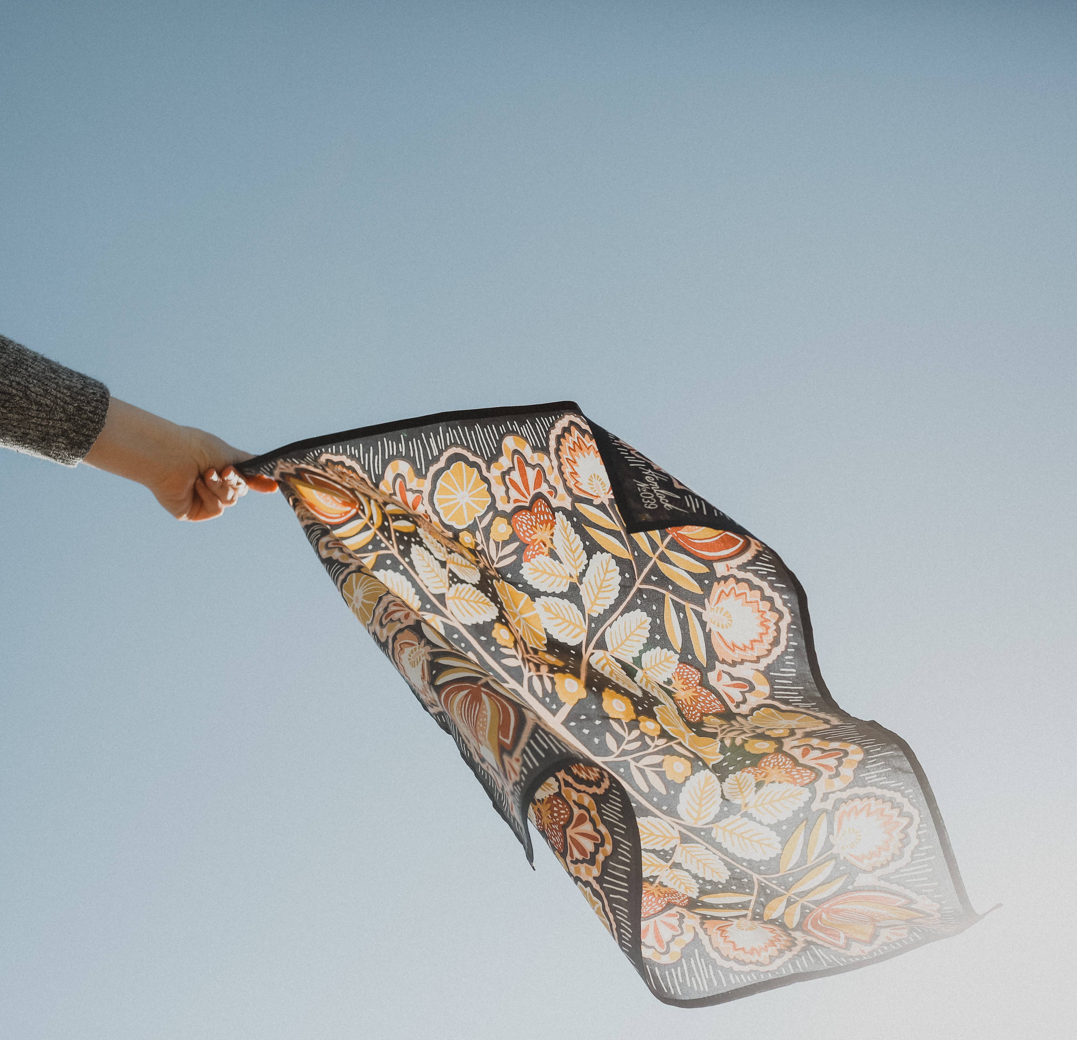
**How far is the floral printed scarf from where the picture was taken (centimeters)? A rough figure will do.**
102

